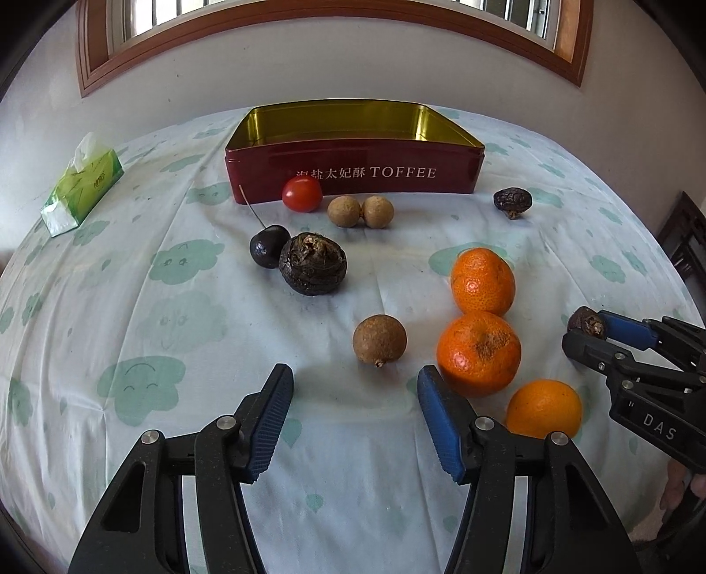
What would the coordinates of the longan be in the camera's reference frame (x right, y down, z forward), in centimetres? Answer: 1.1, 1.8, 11.9
Identify the dark cherry and give its position relative to the camera as x, y, z in centimetres, using the axes x right, y down, z forward. Answer: -5.2, -3.2, 15.4
